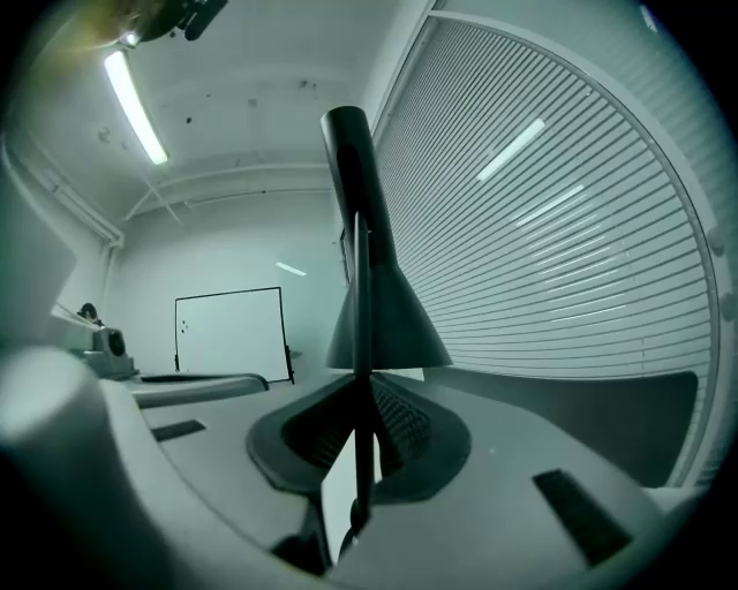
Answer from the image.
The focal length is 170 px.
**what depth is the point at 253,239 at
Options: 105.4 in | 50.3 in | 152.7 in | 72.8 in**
72.8 in

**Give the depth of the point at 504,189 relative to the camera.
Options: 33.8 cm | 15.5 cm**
33.8 cm

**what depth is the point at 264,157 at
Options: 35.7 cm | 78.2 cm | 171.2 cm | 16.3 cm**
171.2 cm

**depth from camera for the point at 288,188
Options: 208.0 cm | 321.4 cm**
208.0 cm

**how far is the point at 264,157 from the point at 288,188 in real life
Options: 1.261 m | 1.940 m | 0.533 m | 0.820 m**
0.533 m

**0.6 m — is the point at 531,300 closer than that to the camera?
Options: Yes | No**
Yes

